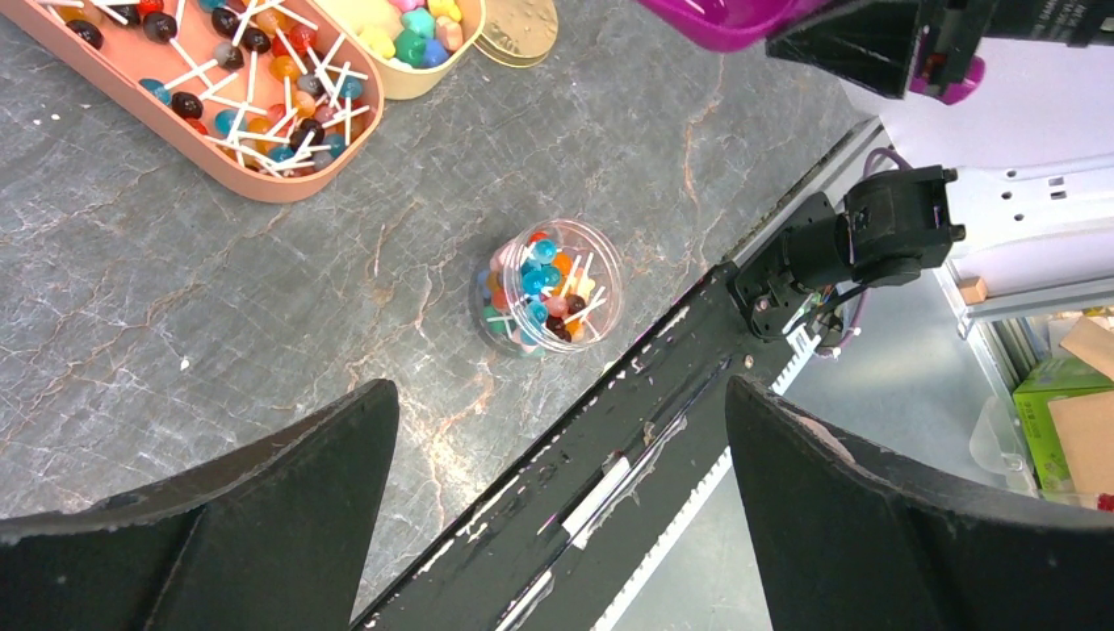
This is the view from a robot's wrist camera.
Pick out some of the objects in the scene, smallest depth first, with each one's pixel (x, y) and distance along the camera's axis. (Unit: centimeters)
colorful candy: [89, 33], 26.5 cm
pink tray: [126, 57], 28.4 cm
colorful candy: [158, 26], 28.5 cm
colorful candy: [187, 105], 28.8 cm
yellow bowl: [398, 83], 34.0 cm
colorful candy: [377, 40], 34.6 cm
colorful candy: [409, 46], 35.5 cm
clear jar: [556, 285], 36.5 cm
colorful candy: [434, 55], 36.5 cm
colorful candy: [449, 33], 37.2 cm
small wooden block: [972, 291], 75.2 cm
green cardboard box: [1054, 379], 77.9 cm

